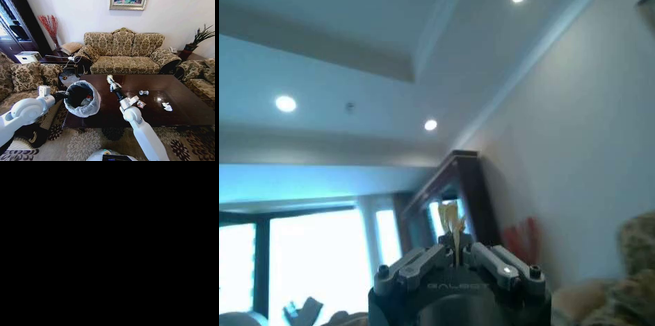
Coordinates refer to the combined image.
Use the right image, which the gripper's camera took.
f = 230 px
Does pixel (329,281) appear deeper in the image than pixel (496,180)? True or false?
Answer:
True
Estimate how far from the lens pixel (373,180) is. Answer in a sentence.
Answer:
In this image, the depth of pixel (373,180) is roughly 3.18 m.
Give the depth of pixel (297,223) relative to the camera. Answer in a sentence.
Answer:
In camera coordinates, pixel (297,223) has a depth of 3.24 m.
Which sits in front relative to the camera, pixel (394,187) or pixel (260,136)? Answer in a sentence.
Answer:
In the depth comparison of pixel (394,187) and pixel (260,136), the closer one is pixel (260,136).
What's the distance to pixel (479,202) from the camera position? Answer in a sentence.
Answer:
The image puts pixel (479,202) at a depth of 2.60 m.
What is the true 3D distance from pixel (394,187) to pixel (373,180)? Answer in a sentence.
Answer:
Measured in 3D, the distance from pixel (394,187) to pixel (373,180) is 0.49 m.
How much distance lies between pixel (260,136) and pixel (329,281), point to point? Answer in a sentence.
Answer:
The vector from pixel (260,136) to pixel (329,281) has a length of 1.78 m.
